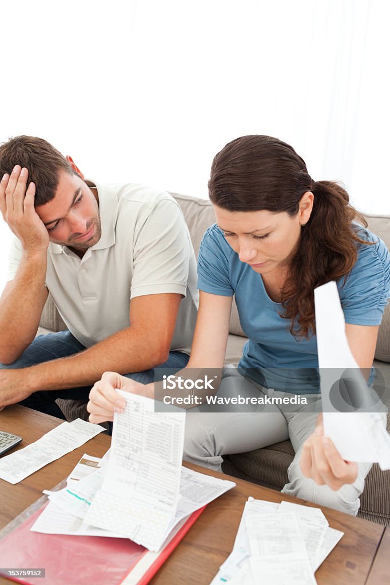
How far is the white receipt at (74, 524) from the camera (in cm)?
89.8
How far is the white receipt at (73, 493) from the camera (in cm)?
96.6
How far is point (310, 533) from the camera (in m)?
0.896
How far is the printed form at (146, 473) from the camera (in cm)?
95.2
